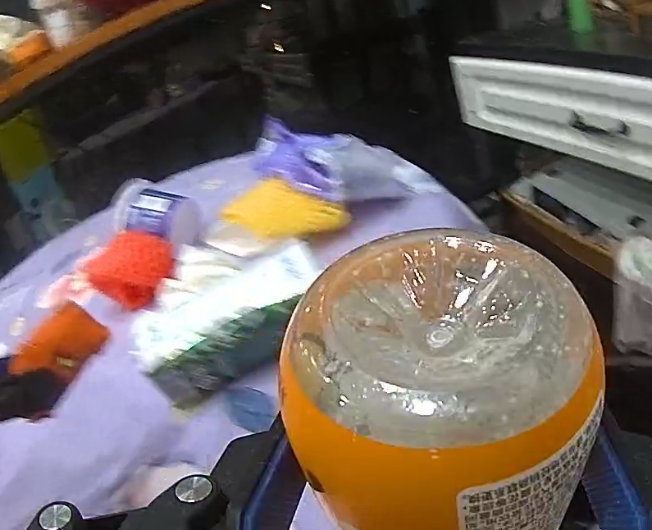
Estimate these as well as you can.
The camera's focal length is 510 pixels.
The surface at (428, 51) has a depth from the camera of 62.5 in.
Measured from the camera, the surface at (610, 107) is 23.4 in away.
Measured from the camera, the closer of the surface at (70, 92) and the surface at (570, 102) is the surface at (570, 102).
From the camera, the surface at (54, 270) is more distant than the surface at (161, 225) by 7.5 in.
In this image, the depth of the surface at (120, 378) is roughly 13.9 in.
